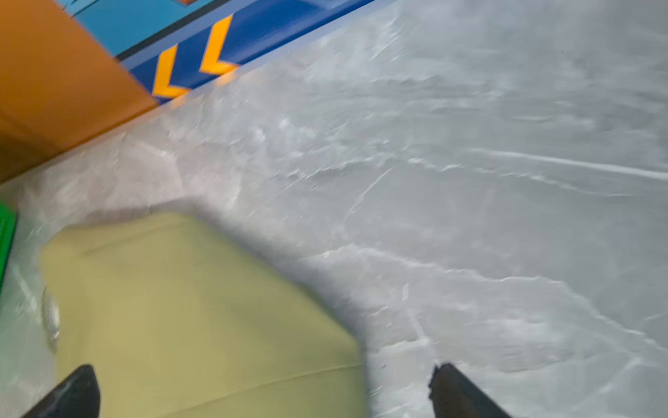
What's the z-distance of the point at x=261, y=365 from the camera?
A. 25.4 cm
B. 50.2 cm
A.
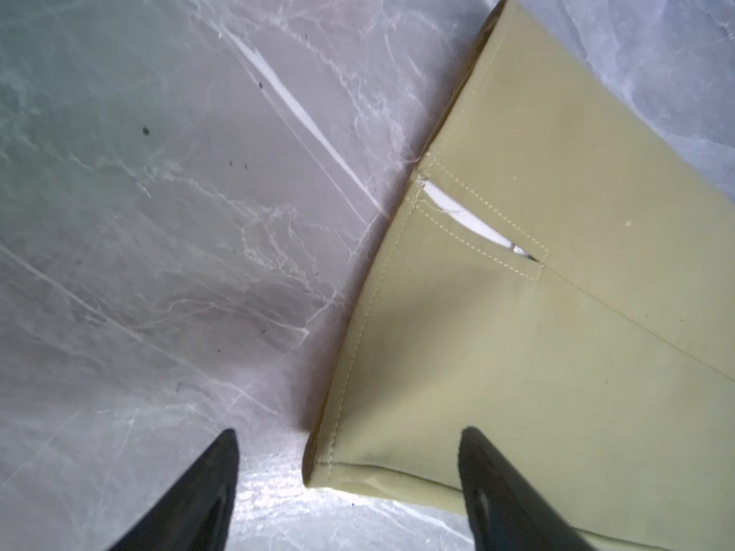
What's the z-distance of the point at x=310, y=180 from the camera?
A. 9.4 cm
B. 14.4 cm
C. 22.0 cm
B.
